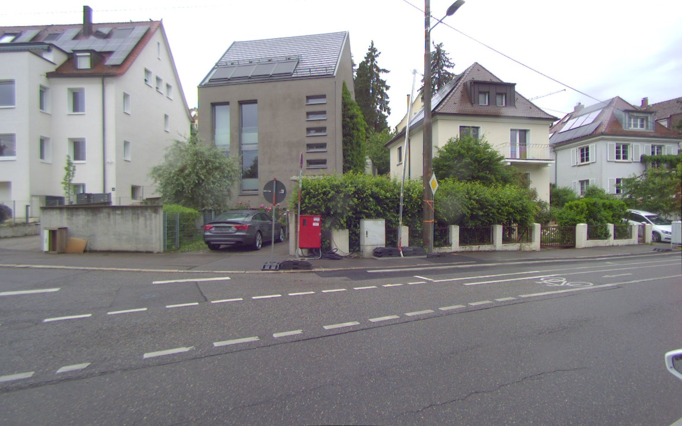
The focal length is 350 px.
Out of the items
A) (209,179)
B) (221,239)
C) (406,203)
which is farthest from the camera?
(209,179)

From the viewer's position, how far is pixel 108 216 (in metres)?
11.6

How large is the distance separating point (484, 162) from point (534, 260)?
852cm

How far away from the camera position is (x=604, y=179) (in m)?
31.3

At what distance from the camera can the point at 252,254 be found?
10908mm

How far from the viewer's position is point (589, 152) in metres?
31.9

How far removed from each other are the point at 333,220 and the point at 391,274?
3.62 m

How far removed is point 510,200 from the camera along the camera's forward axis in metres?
14.9

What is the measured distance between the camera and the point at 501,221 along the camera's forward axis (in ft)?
52.3

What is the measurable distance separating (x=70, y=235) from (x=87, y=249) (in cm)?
73

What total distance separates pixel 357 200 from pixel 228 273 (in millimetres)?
5129

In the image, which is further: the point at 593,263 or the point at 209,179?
the point at 209,179

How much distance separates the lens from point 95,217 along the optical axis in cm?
1167

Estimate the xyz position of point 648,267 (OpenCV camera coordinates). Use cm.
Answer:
(912, 149, 1047)

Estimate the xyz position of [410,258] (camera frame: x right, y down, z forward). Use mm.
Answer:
(2045, 1271, 10702)

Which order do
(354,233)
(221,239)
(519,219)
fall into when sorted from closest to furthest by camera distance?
(221,239)
(354,233)
(519,219)

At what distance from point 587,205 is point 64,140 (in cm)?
3077

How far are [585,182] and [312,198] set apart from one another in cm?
2809

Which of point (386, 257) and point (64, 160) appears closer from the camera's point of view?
point (386, 257)

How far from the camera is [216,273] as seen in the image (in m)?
7.96

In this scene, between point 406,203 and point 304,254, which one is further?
point 406,203

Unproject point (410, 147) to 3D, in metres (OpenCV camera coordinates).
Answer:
(5.36, -5.24, 28.00)

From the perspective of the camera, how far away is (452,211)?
13.7 metres
